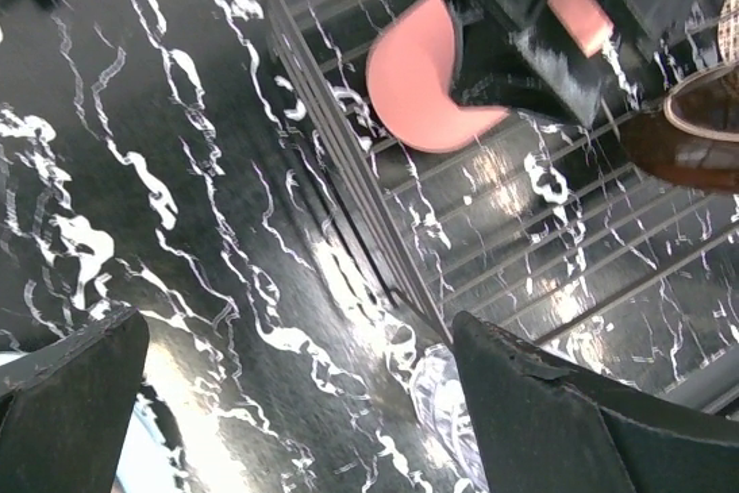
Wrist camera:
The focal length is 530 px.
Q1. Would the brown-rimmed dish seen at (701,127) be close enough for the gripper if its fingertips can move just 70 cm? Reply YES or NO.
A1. YES

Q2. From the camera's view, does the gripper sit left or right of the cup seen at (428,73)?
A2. Left

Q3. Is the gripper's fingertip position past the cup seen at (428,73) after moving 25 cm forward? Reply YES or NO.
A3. YES

